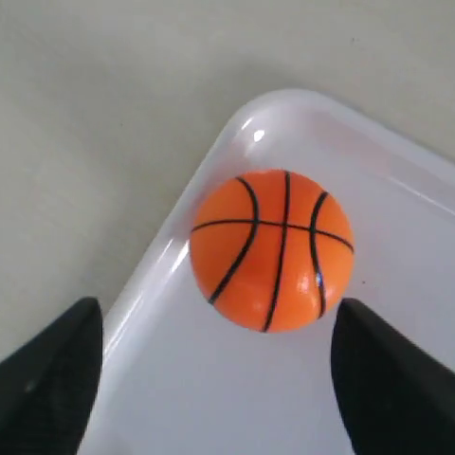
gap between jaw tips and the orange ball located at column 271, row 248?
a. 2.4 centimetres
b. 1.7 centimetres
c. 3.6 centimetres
c. 3.6 centimetres
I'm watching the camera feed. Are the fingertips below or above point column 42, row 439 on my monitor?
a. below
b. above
b. above
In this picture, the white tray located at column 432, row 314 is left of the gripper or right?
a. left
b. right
b. right
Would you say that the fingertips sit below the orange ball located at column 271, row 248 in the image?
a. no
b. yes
b. yes
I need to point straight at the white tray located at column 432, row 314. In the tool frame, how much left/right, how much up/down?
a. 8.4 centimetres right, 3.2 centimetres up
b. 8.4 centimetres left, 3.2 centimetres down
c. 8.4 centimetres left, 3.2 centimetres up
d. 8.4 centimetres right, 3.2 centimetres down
d. 8.4 centimetres right, 3.2 centimetres down
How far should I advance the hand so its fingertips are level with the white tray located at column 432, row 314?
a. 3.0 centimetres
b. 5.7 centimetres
b. 5.7 centimetres
